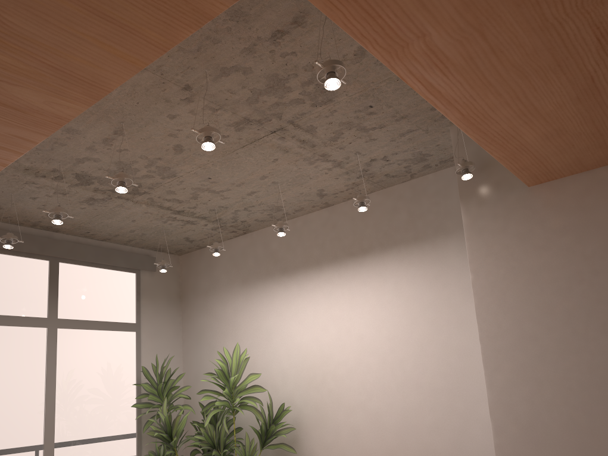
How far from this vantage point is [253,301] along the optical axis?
18.9 feet

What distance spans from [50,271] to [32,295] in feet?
1.02

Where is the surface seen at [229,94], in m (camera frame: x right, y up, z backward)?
(-0.45, 0.80, -3.27)

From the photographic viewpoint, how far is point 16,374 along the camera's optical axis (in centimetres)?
480

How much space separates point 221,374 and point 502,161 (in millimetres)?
3028

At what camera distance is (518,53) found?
2038mm

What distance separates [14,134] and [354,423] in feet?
12.3

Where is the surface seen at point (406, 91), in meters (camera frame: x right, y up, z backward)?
(0.64, 0.85, -3.39)

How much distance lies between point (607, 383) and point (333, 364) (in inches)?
98.9

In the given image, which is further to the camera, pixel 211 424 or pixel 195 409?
pixel 195 409

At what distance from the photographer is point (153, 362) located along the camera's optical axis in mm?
5996

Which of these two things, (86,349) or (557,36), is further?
(86,349)

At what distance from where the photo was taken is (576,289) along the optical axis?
10.2 feet

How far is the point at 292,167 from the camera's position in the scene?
14.3ft

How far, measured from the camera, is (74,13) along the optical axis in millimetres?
1427

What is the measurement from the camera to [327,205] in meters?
5.28

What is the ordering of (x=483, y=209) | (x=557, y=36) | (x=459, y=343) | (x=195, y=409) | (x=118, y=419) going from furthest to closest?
1. (x=195, y=409)
2. (x=118, y=419)
3. (x=459, y=343)
4. (x=483, y=209)
5. (x=557, y=36)

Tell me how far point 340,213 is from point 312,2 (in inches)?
141

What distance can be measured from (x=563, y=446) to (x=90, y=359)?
448 cm

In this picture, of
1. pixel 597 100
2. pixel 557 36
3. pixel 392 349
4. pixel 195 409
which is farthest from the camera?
pixel 195 409

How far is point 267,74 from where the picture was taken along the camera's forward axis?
311cm

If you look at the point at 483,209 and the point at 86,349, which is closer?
the point at 483,209

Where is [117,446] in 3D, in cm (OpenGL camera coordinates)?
(-198, -231, -537)
